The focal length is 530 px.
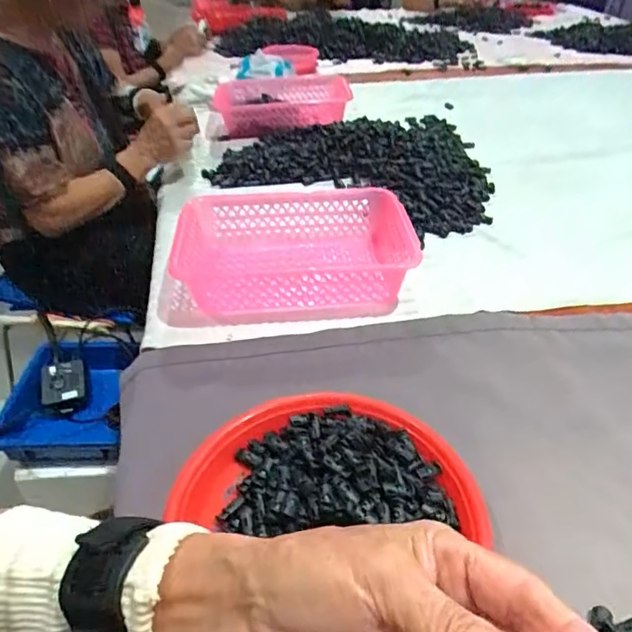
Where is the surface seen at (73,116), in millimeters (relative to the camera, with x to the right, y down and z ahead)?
(-435, -358, 950)

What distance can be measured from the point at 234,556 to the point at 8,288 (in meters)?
1.050

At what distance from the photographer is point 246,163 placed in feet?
3.475

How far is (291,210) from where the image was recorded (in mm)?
806

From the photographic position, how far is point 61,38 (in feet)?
3.209

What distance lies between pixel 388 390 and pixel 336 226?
1.095 feet

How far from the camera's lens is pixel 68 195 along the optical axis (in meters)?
0.892

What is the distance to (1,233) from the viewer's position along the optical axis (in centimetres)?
97.6

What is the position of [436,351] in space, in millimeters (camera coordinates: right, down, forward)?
(139, 41, 608)

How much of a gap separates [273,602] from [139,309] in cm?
94.7

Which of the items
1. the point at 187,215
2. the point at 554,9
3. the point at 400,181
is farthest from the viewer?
the point at 554,9

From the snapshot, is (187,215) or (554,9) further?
(554,9)

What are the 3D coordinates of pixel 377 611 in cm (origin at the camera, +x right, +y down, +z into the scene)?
(2.0, 9.7, 17.3)

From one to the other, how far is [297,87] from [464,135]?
0.473m

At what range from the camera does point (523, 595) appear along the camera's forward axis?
177mm

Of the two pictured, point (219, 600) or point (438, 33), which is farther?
point (438, 33)

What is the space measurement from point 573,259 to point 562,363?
0.877 feet

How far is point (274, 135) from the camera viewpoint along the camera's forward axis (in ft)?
3.985

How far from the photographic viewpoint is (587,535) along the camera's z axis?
1.472 feet

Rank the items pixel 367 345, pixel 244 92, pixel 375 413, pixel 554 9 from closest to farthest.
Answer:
pixel 375 413 → pixel 367 345 → pixel 244 92 → pixel 554 9

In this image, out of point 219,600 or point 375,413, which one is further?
point 375,413

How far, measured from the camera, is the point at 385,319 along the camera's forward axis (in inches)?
26.50

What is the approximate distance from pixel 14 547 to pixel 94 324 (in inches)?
33.77
